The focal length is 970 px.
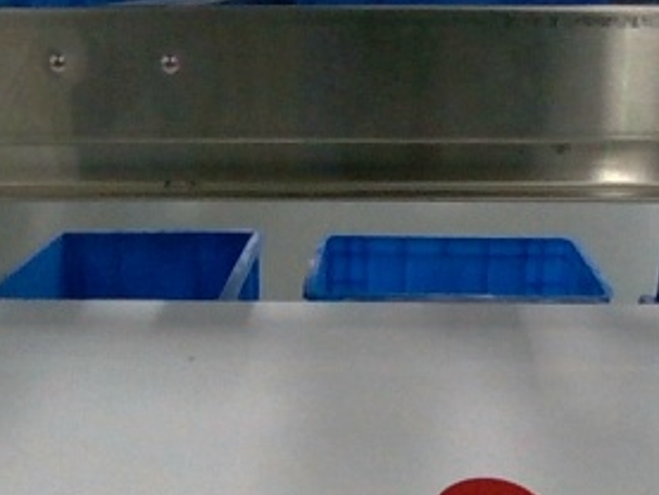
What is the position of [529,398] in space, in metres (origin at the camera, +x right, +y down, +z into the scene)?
(0.102, 0.078, 0.486)

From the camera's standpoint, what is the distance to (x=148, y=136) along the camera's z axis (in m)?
0.52

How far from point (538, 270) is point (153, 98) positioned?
1120 mm

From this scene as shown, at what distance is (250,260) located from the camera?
137.4 centimetres

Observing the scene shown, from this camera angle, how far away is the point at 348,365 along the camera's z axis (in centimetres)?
52.2

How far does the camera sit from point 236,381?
509mm

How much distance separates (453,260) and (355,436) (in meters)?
1.09

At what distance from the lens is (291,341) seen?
546mm

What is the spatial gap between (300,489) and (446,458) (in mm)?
70

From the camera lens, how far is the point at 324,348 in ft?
1.77

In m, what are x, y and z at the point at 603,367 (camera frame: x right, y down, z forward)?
(0.147, 0.065, 0.512)

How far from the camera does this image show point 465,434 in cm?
46.0

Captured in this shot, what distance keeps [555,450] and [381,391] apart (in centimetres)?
9.7

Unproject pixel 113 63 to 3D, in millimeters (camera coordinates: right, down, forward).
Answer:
(-107, -91, 506)

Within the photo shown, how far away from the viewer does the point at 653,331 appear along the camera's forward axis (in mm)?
548

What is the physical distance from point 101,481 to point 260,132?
0.20 m

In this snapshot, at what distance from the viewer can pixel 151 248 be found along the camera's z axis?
1.52 metres
